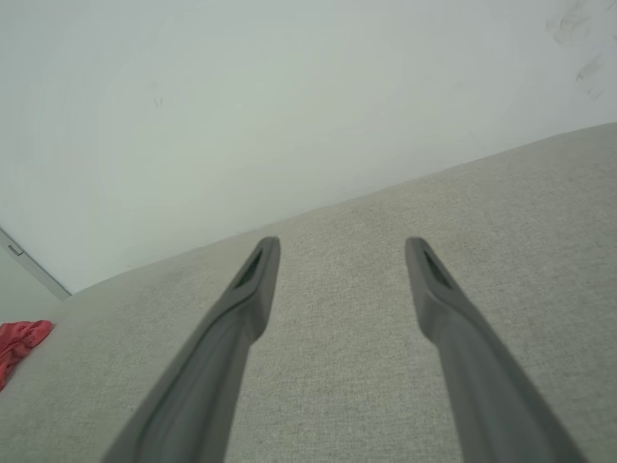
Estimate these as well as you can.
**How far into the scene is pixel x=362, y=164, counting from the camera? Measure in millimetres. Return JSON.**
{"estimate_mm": 633}

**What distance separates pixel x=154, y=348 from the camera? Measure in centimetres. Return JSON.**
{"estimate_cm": 35.6}

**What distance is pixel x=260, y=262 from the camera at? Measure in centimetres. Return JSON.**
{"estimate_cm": 9.6}

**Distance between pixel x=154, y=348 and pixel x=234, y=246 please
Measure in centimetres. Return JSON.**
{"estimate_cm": 19.0}

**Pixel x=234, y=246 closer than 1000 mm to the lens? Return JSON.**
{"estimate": true}

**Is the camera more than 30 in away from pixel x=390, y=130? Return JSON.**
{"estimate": false}

